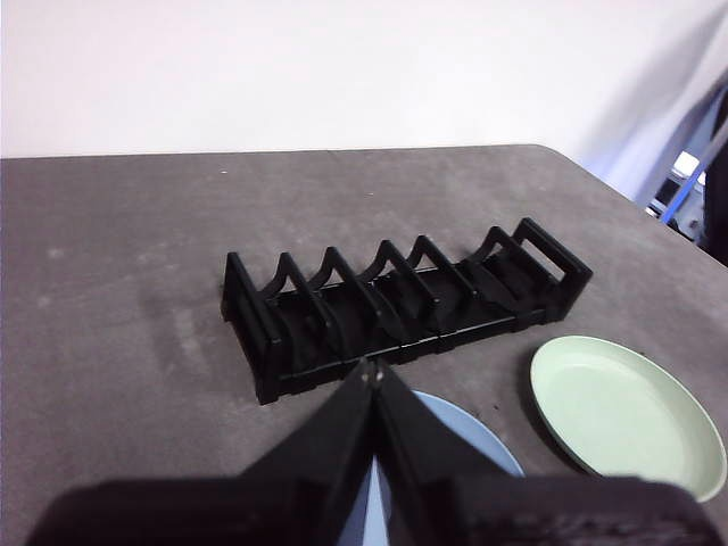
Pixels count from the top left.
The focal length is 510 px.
Operator: Along the direction of approach, how far does the rack at x=398, y=300 lie ahead of the tips?
[A] 0.19 m
[B] 0.39 m
Robot: B
Operator: Sideways distance, fingertips to the rack at x=398, y=300?
[A] right by 0.03 m
[B] left by 0.03 m
Robot: A
